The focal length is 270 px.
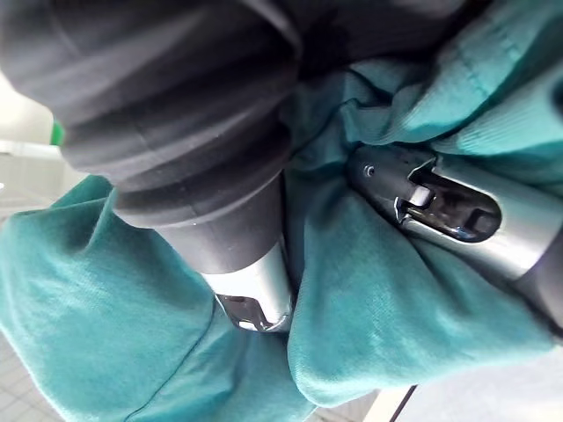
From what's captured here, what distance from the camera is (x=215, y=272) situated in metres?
0.066

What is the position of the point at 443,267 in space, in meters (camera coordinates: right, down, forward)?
(0.041, 0.011, 0.064)

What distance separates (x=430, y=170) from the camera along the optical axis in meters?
0.065

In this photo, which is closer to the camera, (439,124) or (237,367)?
(439,124)

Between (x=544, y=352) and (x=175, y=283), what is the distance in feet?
0.326

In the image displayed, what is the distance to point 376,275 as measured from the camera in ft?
0.215

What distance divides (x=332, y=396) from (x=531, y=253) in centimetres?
6.3

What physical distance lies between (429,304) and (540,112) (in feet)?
0.159

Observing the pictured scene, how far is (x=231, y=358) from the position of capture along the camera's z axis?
3.71 inches

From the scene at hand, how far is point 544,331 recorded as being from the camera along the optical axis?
63mm

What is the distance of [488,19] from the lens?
6.0cm

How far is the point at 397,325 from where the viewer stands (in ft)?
0.212

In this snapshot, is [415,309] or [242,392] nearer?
[415,309]

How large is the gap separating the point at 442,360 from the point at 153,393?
0.302ft

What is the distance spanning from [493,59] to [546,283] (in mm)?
54

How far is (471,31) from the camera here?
63 millimetres

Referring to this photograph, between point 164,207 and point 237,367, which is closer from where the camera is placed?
point 164,207

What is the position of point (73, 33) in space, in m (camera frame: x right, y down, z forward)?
(-0.030, -0.028, 0.040)

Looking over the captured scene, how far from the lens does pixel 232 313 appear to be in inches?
3.09

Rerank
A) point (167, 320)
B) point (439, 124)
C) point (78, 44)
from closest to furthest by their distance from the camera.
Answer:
point (78, 44)
point (439, 124)
point (167, 320)

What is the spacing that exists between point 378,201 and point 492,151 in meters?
0.027

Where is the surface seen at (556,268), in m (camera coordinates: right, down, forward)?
(0.066, 0.011, 0.061)

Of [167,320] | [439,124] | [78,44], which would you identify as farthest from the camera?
[167,320]
